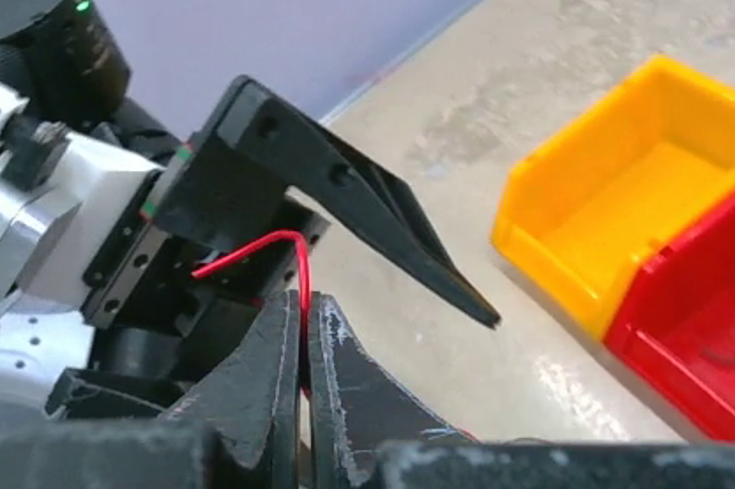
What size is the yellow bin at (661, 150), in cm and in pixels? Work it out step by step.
Physical span ≈ 18.0 cm
Edges: (532, 279), (721, 85)
Span in pixels = √((721 - 532)² + (279 - 85)²) = 271 px
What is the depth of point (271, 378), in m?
0.094
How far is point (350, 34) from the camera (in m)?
0.788
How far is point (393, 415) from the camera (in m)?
0.081
